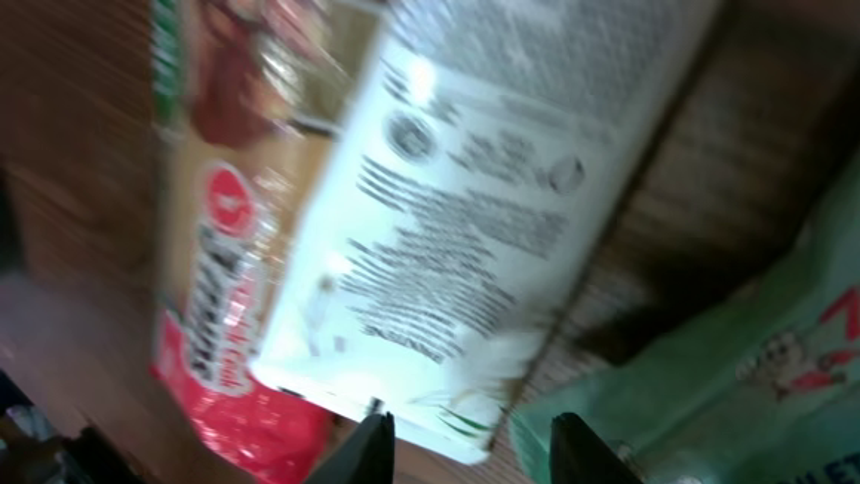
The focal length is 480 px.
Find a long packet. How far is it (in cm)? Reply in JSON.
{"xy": [515, 94], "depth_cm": 7.2}
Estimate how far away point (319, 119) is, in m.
0.105
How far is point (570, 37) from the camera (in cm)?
6.7
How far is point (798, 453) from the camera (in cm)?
8.1
